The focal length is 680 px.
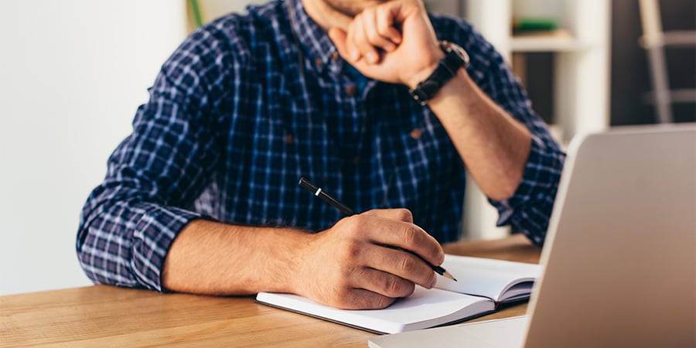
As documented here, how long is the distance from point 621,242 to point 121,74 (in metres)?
2.15

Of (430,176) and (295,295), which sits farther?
(430,176)

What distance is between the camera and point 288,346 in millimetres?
670

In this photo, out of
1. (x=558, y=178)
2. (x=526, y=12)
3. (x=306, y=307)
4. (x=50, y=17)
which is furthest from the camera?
(x=526, y=12)

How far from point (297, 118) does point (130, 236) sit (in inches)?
19.1

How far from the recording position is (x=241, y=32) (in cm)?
140

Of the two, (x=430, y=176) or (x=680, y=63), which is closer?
(x=430, y=176)

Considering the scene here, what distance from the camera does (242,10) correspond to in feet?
8.51

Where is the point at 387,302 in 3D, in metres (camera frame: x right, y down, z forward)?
(0.04, 0.15, 0.77)

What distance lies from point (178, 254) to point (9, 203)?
1.35 meters

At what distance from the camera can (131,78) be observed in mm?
2361

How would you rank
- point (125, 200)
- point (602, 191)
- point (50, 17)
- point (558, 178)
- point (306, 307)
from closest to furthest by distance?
1. point (602, 191)
2. point (306, 307)
3. point (125, 200)
4. point (558, 178)
5. point (50, 17)

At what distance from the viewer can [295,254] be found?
2.79 feet

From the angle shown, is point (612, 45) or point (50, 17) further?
point (612, 45)

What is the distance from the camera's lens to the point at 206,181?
1328 millimetres

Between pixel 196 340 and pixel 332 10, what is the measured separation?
909 mm

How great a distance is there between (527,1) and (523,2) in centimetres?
2

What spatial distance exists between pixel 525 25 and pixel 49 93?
6.07 feet

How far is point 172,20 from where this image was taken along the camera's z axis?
241cm

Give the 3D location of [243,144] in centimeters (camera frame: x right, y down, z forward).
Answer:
(-21, -6, 135)

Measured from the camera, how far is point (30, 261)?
2.10 m

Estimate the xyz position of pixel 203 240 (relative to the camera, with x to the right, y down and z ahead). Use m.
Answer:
(-0.20, 0.09, 0.94)

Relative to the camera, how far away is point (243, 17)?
144 cm
